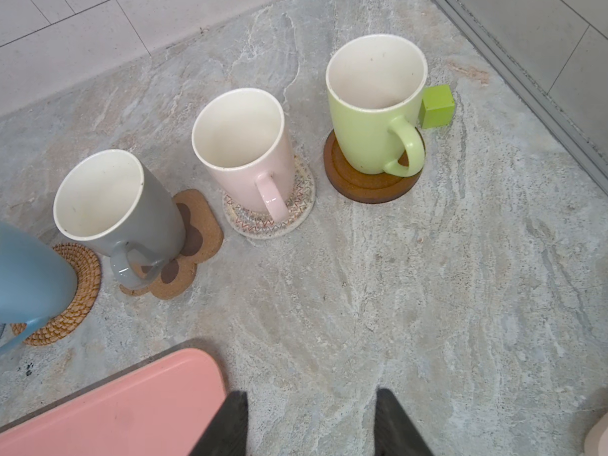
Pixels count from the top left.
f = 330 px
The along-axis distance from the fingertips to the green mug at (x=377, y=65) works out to 0.276 m.
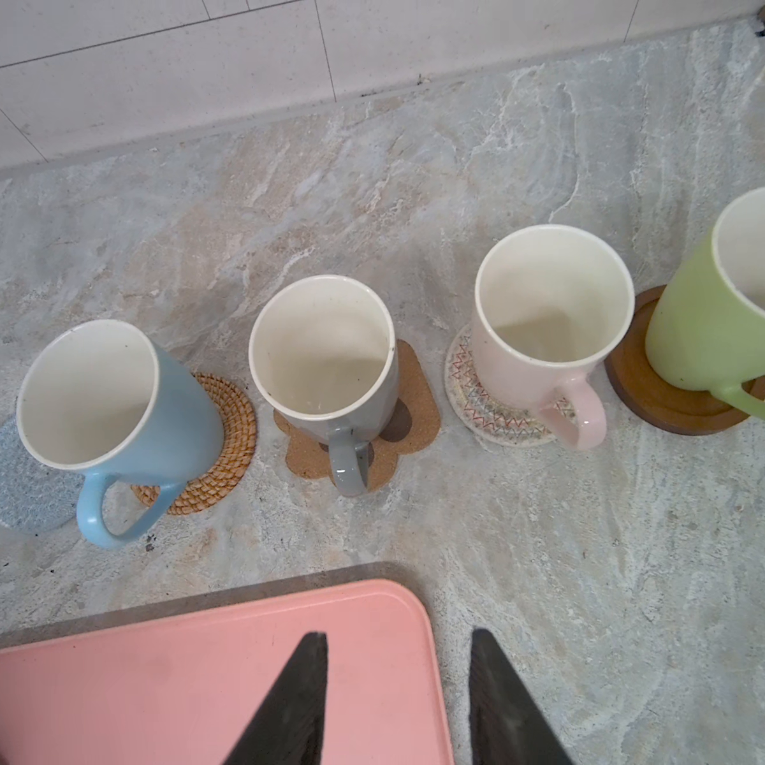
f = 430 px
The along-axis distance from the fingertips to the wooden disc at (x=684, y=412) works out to 0.207 m.
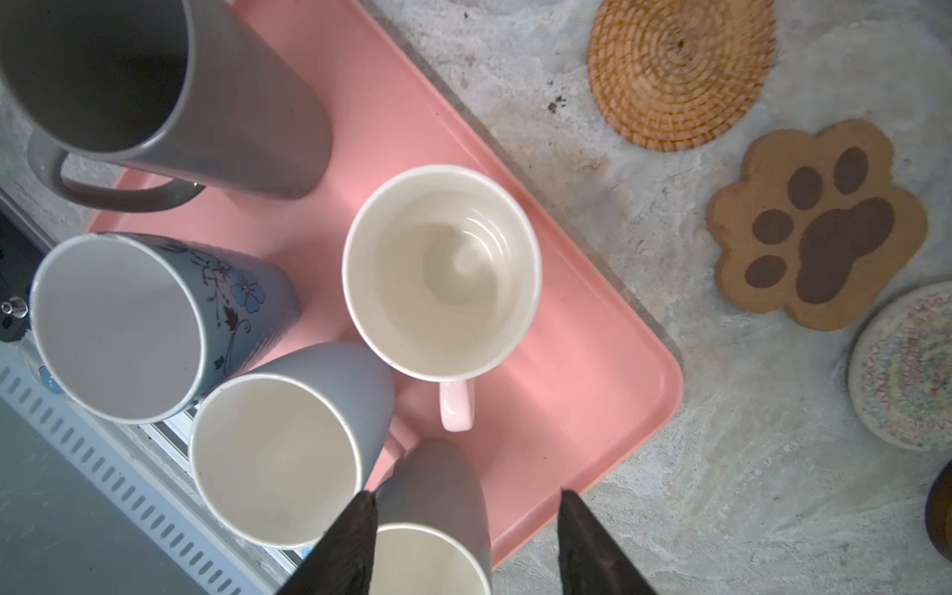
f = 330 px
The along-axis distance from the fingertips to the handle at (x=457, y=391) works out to 0.066 m.
